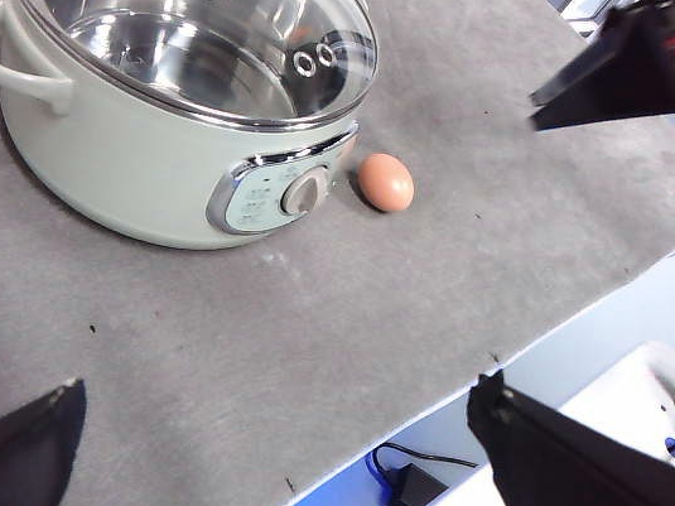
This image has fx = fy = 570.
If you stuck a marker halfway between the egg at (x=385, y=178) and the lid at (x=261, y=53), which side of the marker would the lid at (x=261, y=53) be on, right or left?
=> left
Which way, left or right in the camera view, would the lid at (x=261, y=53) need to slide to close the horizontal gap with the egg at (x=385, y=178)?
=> right
